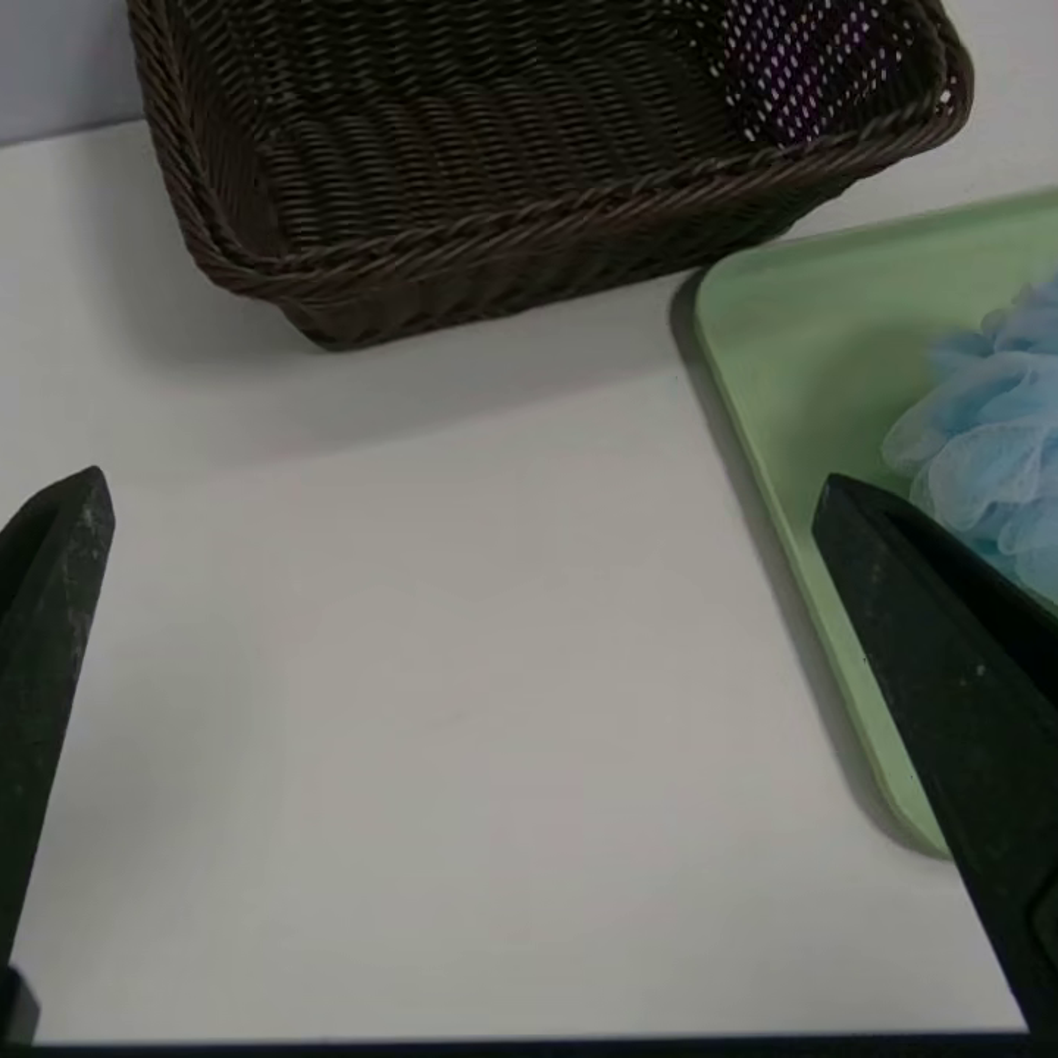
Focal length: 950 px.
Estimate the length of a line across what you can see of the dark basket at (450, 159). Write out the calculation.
Real span: about 26.0 cm
Opposite edges: (163, 174), (869, 174)
Span in the image = 869 - 163 = 706 px
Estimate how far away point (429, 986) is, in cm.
32.6
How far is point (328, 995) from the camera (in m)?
0.33
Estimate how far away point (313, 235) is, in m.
0.45
